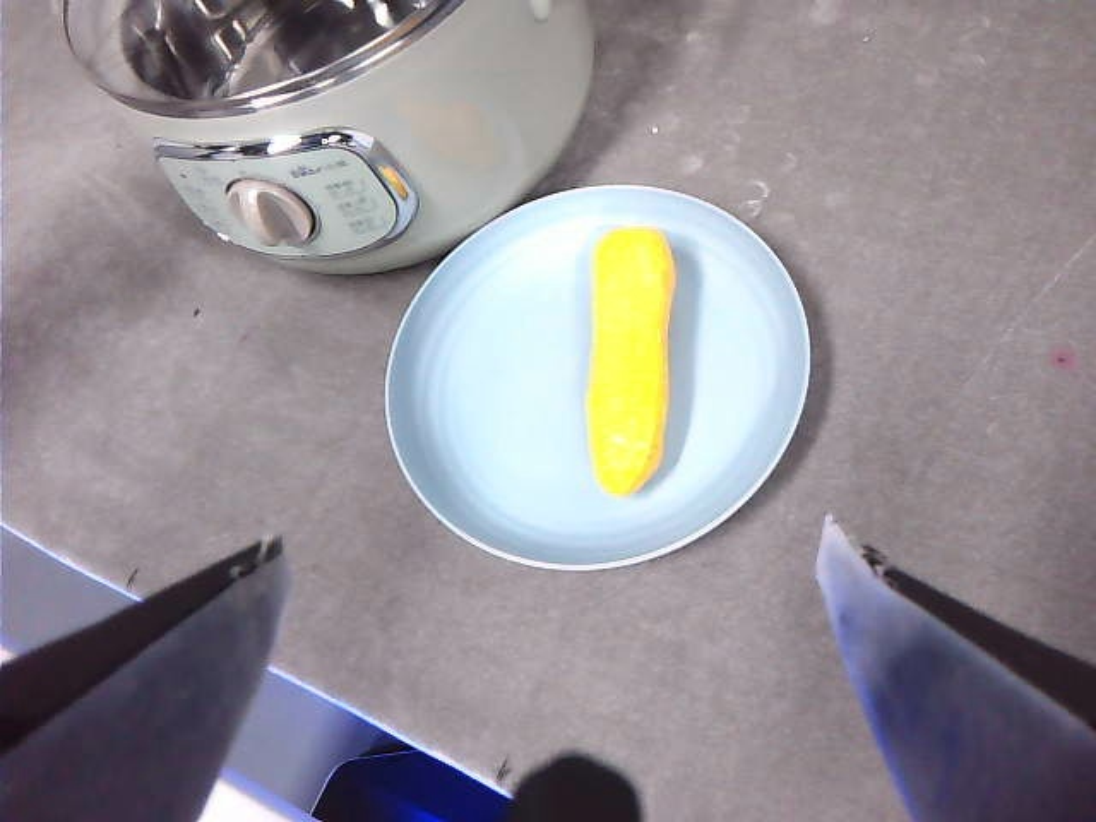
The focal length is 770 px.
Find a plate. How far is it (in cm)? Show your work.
Pixel: (499, 394)
Opposite edges: (386, 377), (809, 377)
Size in pixels = 809 - 386 = 423 px
True size ≈ 20.0 cm
Depth = focal length · true size / size in pixels = 770 · 20.0 / 423 = 36.4 cm
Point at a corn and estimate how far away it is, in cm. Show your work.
Pixel: (629, 360)
Opposite edges: (625, 496), (635, 227)
Size in pixels = √((635 - 625)² + (496 - 227)²) = 269 px
True size ≈ 12.7 cm
Depth = focal length · true size / size in pixels = 770 · 12.7 / 269 = 36.4 cm
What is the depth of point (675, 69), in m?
0.46
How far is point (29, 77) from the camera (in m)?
0.61
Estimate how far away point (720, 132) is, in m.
0.43
